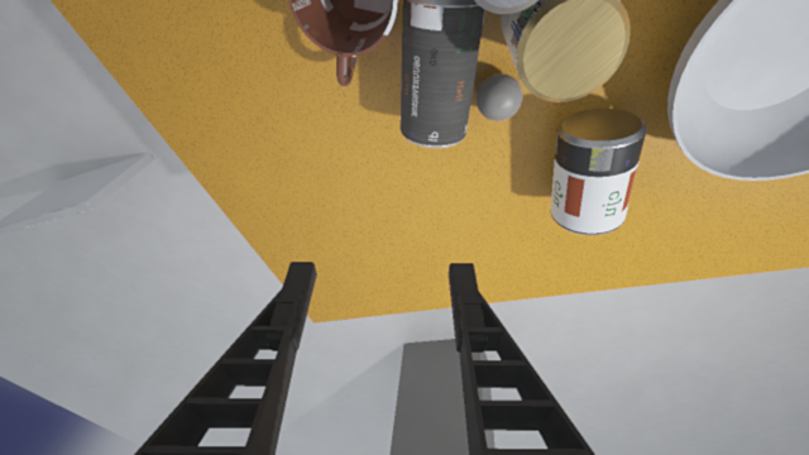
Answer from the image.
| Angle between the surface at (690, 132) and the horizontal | 48 degrees |
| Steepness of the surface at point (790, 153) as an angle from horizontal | 62 degrees |
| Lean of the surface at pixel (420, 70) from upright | 63 degrees |
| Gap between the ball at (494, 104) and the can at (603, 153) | 43 mm |
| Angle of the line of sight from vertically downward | 42 degrees |
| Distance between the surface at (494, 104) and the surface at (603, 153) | 104 mm |
